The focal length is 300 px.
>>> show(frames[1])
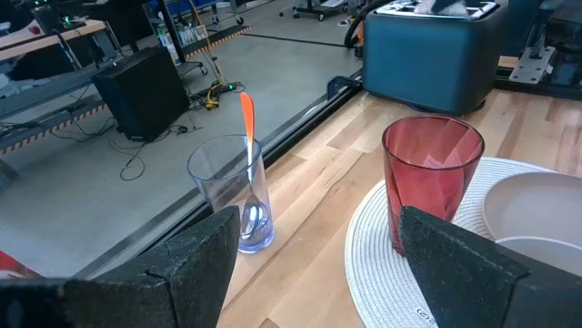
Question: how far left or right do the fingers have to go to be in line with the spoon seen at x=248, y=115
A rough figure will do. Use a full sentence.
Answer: Measured left/right from the fingertips, the spoon seen at x=248, y=115 sits 0.06m to the left.

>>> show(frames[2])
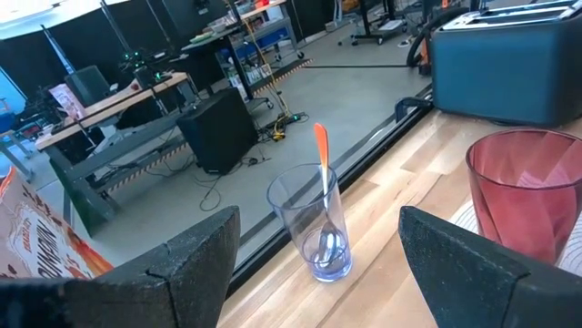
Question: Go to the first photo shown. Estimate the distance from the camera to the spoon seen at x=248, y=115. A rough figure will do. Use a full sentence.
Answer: The picture puts the spoon seen at x=248, y=115 at a depth of 0.34m.

